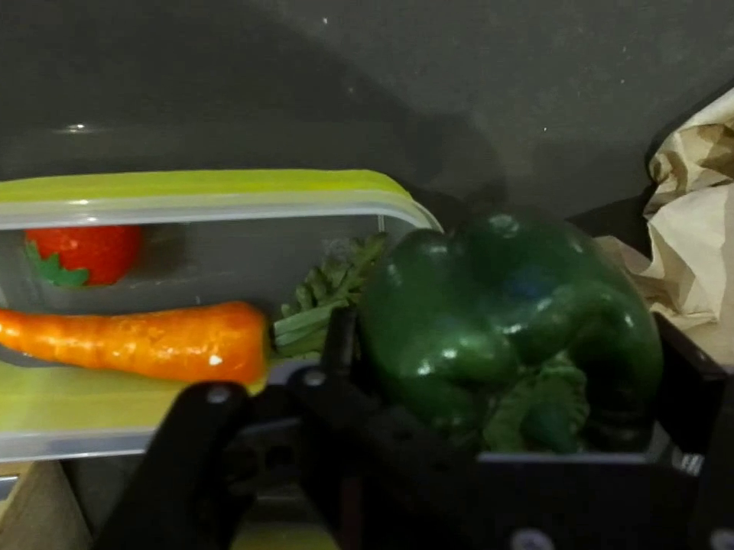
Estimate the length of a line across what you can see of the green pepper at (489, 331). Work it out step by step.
Real size ~ 7.0 cm
Edge pixels: (360, 330), (656, 334)
Apparent size = sqrt((656 - 360)**2 + (334 - 330)**2) = 296 px
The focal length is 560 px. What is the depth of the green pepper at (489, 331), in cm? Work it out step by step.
Distance from the camera = focal length * real size / apparent size = 560 * 7.0 / 296 = 13.2 cm
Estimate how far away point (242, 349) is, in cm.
26.5
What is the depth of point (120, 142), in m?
0.254
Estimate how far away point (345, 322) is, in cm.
14.5
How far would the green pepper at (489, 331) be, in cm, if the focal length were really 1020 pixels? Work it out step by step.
Distance from the camera = focal length * real size / apparent size = 1020 * 7.0 / 296 = 24.1 cm
